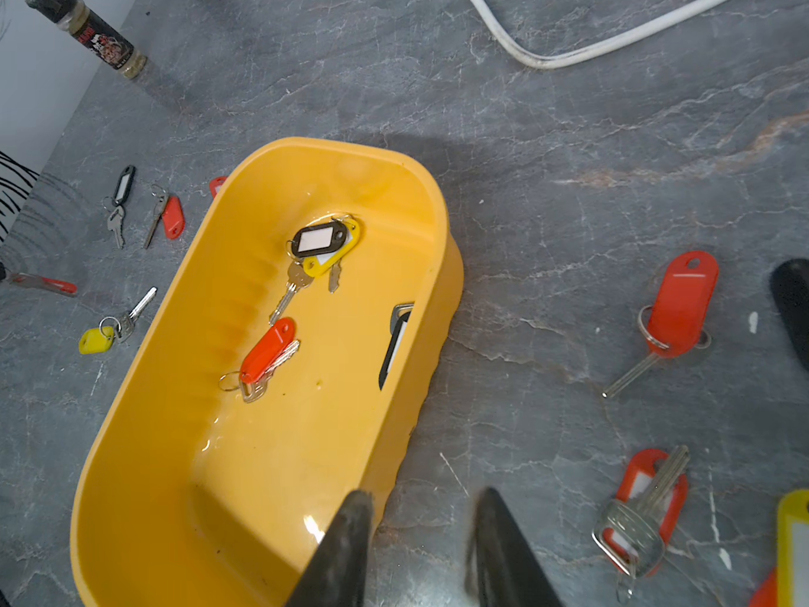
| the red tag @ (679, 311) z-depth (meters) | 0.175 |
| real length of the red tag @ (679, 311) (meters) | 0.049 |
